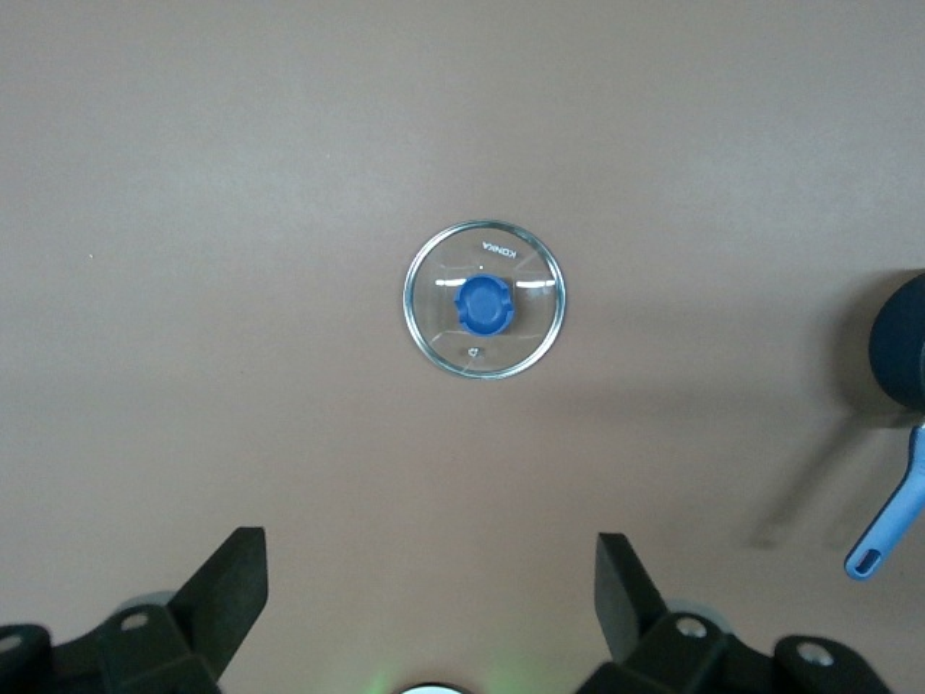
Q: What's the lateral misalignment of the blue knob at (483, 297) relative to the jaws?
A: 2.6cm right
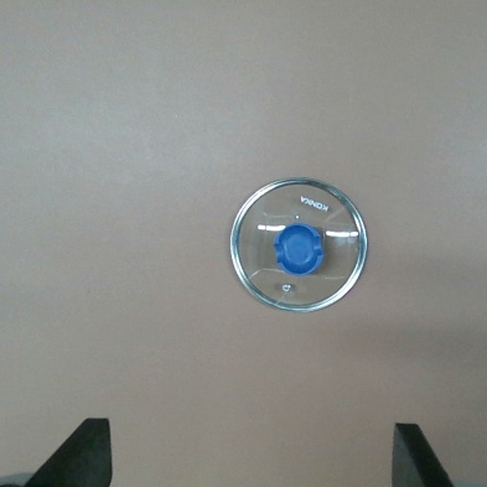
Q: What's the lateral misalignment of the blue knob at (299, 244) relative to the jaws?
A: 2.9cm right
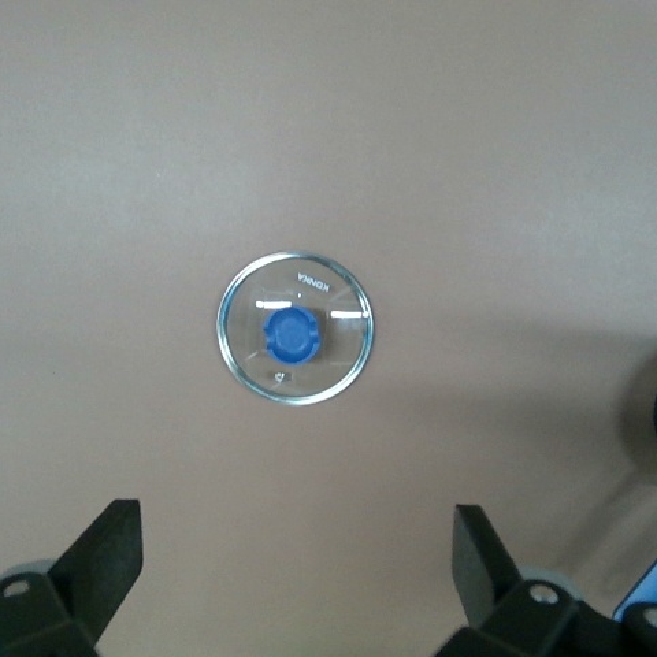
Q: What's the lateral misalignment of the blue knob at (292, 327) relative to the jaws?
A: 3.0cm left
